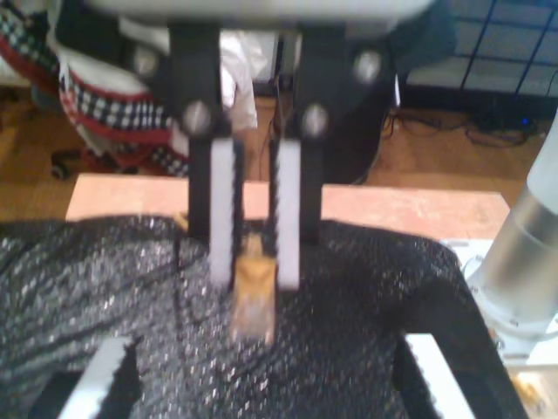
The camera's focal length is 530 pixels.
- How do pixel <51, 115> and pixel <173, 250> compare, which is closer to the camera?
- pixel <173, 250>
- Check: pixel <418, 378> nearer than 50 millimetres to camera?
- nope
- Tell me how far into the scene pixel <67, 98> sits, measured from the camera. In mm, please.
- around 1063 millimetres
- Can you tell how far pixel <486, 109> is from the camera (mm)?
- around 2652 millimetres
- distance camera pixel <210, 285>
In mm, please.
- around 498 millimetres
